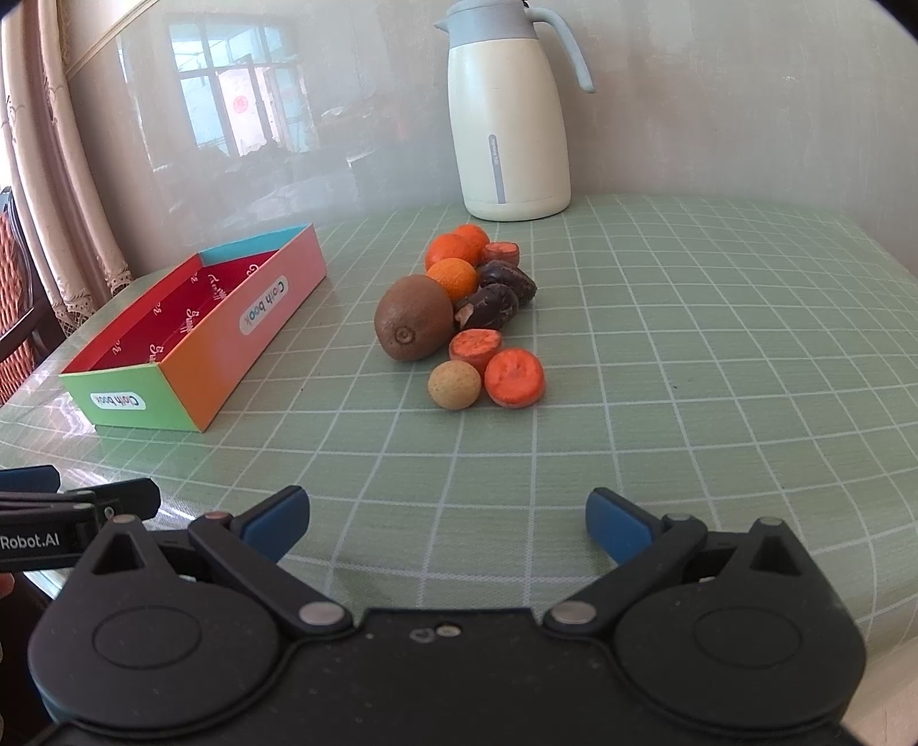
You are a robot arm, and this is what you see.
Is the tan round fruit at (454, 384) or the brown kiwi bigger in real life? brown kiwi
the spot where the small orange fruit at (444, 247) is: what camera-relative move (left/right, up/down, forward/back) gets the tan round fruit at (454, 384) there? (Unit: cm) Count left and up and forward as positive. [0.6, 10.5, 10.0]
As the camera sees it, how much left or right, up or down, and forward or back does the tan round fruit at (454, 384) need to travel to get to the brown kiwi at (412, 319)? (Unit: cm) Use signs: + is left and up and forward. [2.3, 3.6, 2.5]
